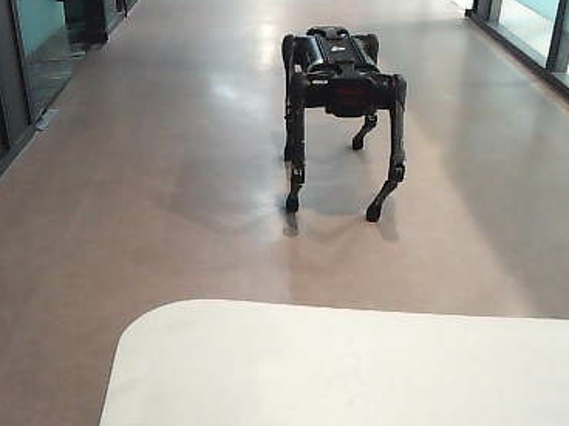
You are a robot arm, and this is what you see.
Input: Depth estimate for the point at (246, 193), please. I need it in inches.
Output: 94.7 inches
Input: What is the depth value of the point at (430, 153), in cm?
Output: 275.7 centimeters
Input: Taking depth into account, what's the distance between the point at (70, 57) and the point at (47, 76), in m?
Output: 0.483 meters
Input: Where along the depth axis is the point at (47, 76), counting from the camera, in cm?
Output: 327.2 centimeters
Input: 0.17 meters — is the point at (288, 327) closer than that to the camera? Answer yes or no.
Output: No
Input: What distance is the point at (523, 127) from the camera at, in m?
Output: 3.046 meters
